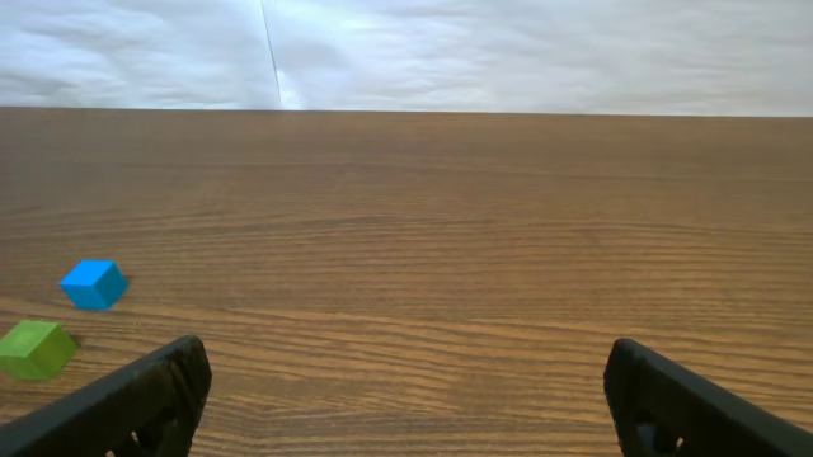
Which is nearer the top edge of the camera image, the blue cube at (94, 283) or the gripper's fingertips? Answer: the blue cube at (94, 283)
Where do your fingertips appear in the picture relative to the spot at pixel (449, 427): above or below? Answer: above
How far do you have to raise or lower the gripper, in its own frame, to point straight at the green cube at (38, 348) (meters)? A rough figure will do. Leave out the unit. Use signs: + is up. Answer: -0.11
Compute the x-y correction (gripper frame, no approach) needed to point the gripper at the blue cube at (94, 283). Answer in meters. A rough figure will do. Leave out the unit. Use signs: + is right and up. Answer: [-0.23, -0.10]
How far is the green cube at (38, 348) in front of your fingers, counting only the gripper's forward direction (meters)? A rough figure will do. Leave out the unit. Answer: 0.11
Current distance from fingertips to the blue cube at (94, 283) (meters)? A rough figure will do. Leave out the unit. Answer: 0.30
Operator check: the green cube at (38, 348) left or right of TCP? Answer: left
